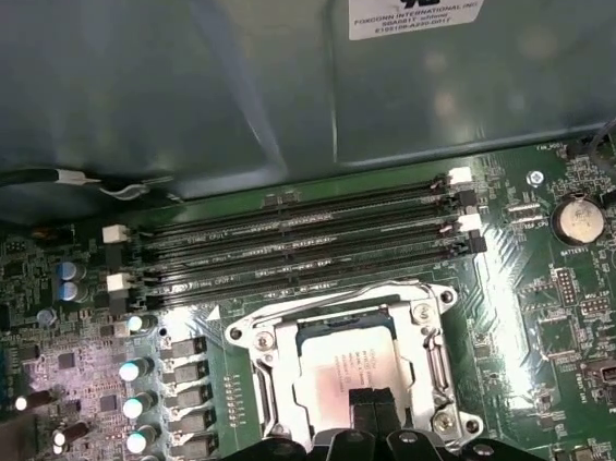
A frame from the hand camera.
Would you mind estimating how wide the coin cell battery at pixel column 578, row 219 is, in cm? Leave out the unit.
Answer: 2.2
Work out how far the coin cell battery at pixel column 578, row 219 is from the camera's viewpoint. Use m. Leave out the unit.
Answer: 0.193
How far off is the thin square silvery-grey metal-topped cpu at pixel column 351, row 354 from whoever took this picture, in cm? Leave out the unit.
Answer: 18.1
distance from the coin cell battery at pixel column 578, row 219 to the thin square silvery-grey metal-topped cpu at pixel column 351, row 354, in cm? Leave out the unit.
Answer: 11.7
